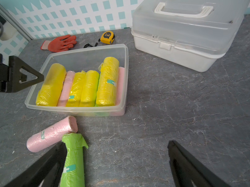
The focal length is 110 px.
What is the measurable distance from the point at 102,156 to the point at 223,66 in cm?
43.0

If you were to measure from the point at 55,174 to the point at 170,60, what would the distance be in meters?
0.392

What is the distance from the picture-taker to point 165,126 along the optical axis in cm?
29.1

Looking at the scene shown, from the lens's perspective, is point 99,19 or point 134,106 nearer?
point 134,106

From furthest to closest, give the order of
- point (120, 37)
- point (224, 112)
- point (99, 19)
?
point (99, 19) → point (120, 37) → point (224, 112)

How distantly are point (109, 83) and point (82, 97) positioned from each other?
0.364 ft

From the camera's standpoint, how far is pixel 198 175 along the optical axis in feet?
0.222

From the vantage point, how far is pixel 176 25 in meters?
0.280

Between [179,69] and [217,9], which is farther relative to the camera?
[179,69]

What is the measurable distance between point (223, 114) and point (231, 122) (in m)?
0.021

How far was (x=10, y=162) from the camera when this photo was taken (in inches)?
12.17

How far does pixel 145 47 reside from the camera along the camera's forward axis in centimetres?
39.3

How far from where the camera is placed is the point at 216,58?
0.278m

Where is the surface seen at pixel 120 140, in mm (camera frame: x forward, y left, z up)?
(292, 13, -119)

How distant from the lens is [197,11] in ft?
0.895

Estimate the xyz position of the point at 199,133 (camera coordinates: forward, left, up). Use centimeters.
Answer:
(27.4, -17.8, -9.0)

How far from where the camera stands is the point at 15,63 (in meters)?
0.190
